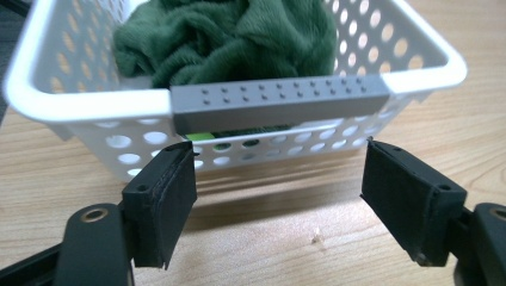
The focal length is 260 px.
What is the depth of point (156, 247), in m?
0.068
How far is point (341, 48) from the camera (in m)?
0.186
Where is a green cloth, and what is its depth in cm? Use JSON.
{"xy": [190, 42], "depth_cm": 15.2}
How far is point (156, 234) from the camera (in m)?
0.067
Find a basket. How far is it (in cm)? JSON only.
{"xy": [397, 62], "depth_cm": 14.2}
